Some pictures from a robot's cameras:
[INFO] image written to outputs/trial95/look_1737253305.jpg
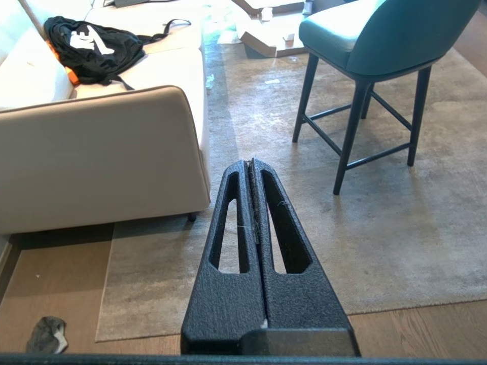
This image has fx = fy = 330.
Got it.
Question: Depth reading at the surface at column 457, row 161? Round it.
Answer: 150 centimetres.

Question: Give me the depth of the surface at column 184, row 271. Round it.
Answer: 122 centimetres.

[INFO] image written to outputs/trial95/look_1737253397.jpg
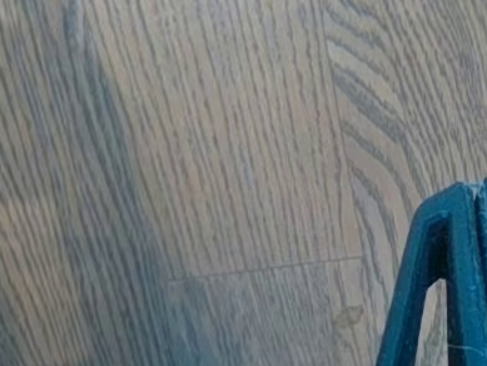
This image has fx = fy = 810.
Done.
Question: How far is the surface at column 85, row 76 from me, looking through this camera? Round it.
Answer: 49 centimetres.

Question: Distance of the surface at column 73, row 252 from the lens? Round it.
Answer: 53 centimetres.

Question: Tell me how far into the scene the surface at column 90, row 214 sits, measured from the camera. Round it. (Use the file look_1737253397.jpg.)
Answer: 52 centimetres.

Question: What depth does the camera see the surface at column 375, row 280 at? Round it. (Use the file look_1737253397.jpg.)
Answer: 49 centimetres.

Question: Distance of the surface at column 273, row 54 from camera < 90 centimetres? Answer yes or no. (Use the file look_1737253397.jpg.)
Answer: Yes.

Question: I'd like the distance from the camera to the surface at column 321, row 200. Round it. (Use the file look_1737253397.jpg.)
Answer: 48 centimetres.

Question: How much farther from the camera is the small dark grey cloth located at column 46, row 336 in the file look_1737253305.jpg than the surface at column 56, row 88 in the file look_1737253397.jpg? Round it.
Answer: 57 centimetres.

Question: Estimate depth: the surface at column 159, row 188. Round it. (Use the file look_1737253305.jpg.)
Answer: 110 centimetres.

